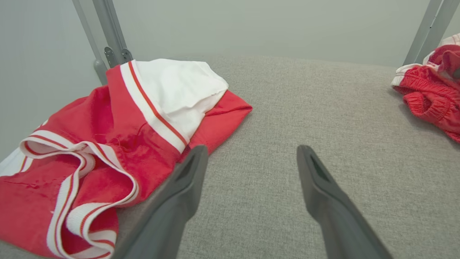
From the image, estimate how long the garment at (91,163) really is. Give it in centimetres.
Looks like 25.3 centimetres.

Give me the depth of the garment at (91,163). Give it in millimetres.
Approximately 184 millimetres.

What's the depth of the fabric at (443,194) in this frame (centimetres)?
I'd estimate 19.3 centimetres.

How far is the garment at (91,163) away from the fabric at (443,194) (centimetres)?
I'd say 30.6 centimetres.

